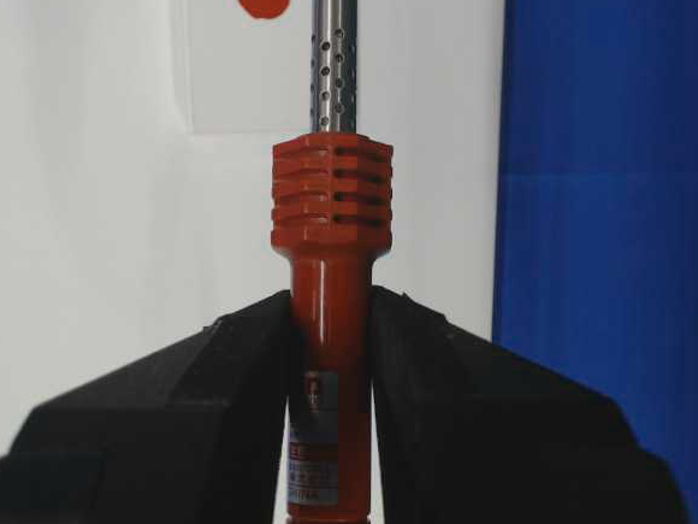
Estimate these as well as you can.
Compared with the spot at (639, 211), is the spot at (87, 342) farther from the camera? Write 1 for yes and 0 for no.

0

Tell me how far into the scene the spot at (455, 46) sits, measured from the camera. (Unit: cm) Just the number.

32.2

How much distance separates the camera from the spot at (615, 187)? (Unit: cm) Just the number.

36.2

From this vantage point, how far off is the spot at (649, 204)? (Unit: cm) Just the number.

36.8

How far back from the lens is the spot at (93, 347)? (Unit: cm) Just the number.

30.4

What distance is there between the spot at (93, 347) and the spot at (649, 204)? (Unit: cm) Just the number.

25.6

